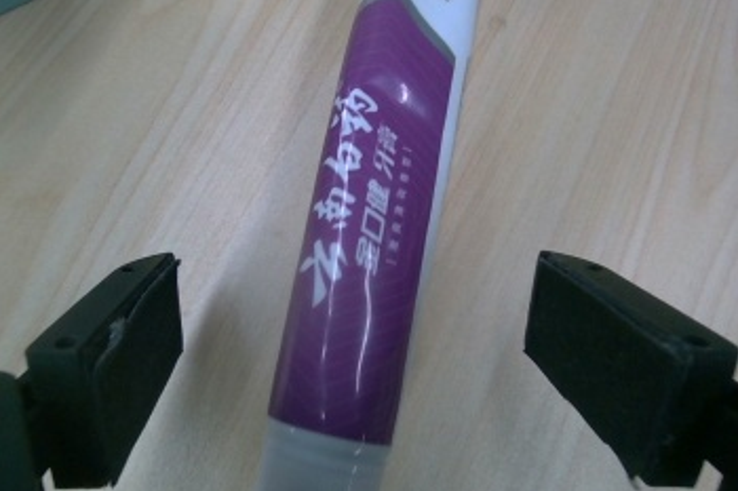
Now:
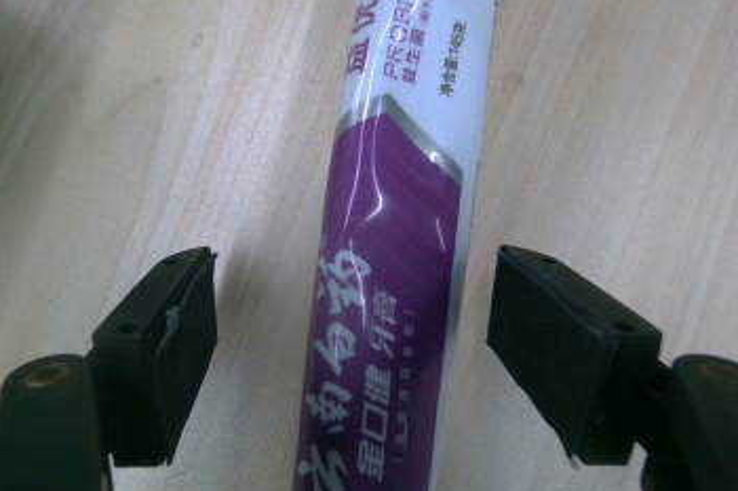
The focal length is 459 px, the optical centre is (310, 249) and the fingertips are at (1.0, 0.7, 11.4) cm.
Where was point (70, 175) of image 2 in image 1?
[122, 50]
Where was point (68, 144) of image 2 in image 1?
[125, 25]
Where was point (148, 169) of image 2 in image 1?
[191, 53]
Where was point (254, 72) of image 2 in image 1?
out of view
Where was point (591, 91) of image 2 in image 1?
[560, 36]
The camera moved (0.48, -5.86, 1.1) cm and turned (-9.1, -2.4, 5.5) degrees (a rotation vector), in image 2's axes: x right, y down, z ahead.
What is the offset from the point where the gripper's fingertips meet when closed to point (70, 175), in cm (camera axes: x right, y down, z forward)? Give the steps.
In image 1: (122, 50)
Lens distortion: small
With the camera's turn undone = (122, 50) rotated by (9.1, 2.4, -5.5) degrees = (107, -19)
Disparity in y = -19 − 175 = -194 px
Pixels from centre = -19 − 249 = -268 px
Depth = (focal length × move down − pixels from centre × move ahead) ÷ disparity = (459 × (-5.86) − (-268) × 1.1) ÷ (-194) = (-2689.74 − (-294.8)) ÷ (-194) = -2394.94 ÷ (-194) = 12.3 cm
Right of the camera = (x − centre x) × depth ÷ focal length = (70 − 310) × 12.3 ÷ 459 = -6.4 cm
Down from the camera = (y − centre y) × depth ÷ focal length = (175 − 249) × 12.3 ÷ 459 = -2.0 cm
Offset = (right, down, depth) − fingertips = (-6.4, -2.0, 12.3) − (1.0, 0.7, 11.4) = (-7.4, -2.7, 0.9) cm
Between the fingers? no
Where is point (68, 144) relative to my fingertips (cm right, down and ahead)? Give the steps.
In image 1: (125, 25)
Lens distortion: small
With the camera's turn undone = (125, 25) rotated by (9.1, 2.4, -5.5) degrees = (105, -48)
Disparity in y = -48 − 144 = -192 px
Pixels from centre = -48 − 249 = -297 px
Depth = (focal length × move down − pixels from centre × move ahead) ÷ disparity = (459 × (-5.86) − (-297) × 1.1) ÷ (-192) = (-2689.74 − (-326.7)) ÷ (-192) = -2363.04 ÷ (-192) = 12.3 cm
Right of the camera = (x − centre x) × depth ÷ focal length = (68 − 310) × 12.3 ÷ 459 = -6.5 cm
Down from the camera = (y − centre y) × depth ÷ focal length = (144 − 249) × 12.3 ÷ 459 = -2.8 cm
Offset = (right, down, depth) − fingertips = (-6.5, -2.8, 12.3) − (1.0, 0.7, 11.4) = (-7.5, -3.5, 0.9) cm
Between the fingers? no
